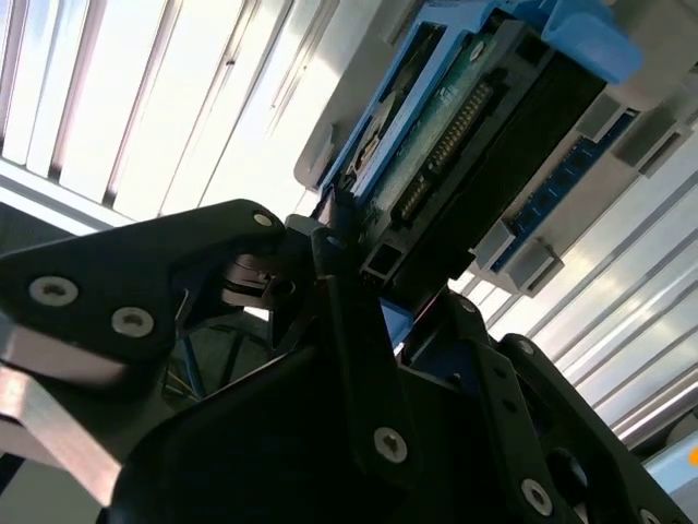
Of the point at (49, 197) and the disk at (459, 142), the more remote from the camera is the point at (49, 197).
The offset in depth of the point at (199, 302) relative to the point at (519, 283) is -0.22 metres.
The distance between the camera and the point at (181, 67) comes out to 0.27 metres.
